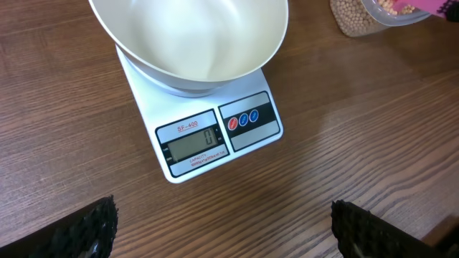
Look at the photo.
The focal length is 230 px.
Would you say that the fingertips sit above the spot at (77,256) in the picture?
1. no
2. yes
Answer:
2
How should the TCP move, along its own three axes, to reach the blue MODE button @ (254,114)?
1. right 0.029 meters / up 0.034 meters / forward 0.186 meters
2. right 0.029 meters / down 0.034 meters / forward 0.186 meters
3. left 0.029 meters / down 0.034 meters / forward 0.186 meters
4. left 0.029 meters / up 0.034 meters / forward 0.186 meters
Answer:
2
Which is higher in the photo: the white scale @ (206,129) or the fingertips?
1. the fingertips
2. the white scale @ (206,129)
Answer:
2
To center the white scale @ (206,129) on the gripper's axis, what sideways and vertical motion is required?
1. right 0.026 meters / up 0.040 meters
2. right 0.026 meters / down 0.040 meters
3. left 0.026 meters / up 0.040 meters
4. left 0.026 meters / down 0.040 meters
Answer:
4
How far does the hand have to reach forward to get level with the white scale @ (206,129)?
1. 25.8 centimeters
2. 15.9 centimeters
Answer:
2
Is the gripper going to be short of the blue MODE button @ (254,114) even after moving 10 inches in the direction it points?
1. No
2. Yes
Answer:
1
